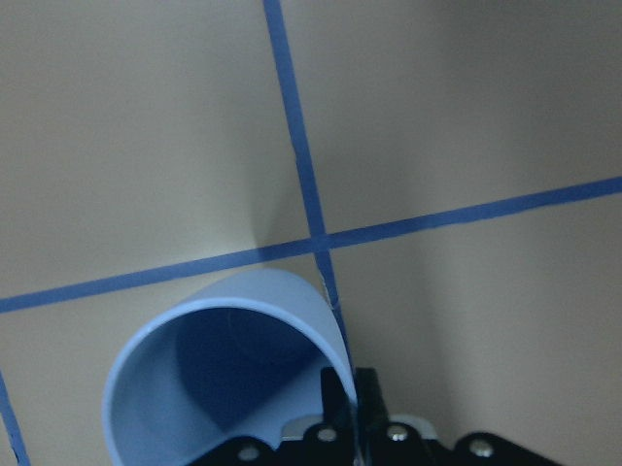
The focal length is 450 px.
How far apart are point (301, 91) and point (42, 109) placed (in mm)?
168

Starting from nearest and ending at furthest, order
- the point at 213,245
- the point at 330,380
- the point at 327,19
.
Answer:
1. the point at 330,380
2. the point at 327,19
3. the point at 213,245

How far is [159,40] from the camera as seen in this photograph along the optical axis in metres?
0.279

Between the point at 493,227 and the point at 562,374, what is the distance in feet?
0.355

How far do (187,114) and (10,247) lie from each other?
0.152 meters

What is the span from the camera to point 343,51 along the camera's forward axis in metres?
0.274

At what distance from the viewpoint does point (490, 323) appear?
287 mm

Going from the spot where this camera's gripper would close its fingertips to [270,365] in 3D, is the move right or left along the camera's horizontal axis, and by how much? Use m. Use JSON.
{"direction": "left", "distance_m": 0.038}

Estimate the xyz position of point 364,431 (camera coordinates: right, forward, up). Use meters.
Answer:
(0.014, 0.131, -0.058)

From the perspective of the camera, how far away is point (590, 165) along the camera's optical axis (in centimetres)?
27.4

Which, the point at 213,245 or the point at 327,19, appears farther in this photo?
the point at 213,245

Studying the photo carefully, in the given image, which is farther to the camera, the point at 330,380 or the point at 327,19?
the point at 327,19

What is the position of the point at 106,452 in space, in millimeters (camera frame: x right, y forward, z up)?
(-149, 320, -158)

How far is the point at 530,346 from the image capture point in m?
0.288

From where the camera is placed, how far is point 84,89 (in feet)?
0.938

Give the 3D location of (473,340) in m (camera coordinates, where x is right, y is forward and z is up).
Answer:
(0.102, 0.290, -0.070)

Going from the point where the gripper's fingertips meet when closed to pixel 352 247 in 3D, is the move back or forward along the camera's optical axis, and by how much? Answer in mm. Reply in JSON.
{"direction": "forward", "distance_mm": 125}

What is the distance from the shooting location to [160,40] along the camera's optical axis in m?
0.279

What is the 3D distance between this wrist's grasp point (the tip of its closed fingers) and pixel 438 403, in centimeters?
16.7

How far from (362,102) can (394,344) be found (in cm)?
15.7

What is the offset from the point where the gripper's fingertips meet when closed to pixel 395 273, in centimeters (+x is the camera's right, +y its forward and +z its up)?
(3.9, 12.5, 3.2)

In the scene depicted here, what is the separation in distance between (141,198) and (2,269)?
11.0cm

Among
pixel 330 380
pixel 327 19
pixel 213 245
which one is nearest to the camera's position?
pixel 330 380

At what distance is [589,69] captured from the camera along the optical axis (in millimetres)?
267

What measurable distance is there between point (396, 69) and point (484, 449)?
8.78 inches

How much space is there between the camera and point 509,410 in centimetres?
29.8
